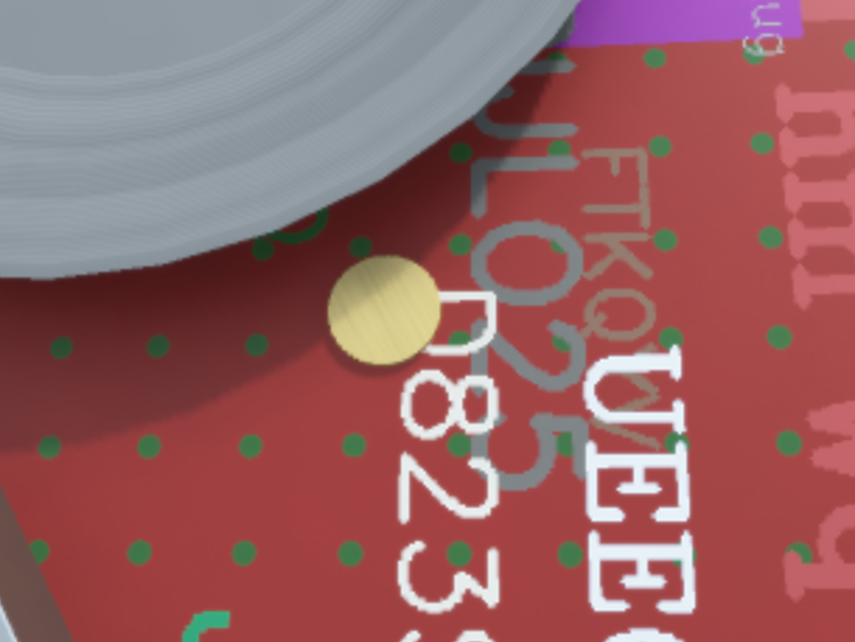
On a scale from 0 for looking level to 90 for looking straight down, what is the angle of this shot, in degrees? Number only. 72
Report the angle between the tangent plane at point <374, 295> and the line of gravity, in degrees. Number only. 90
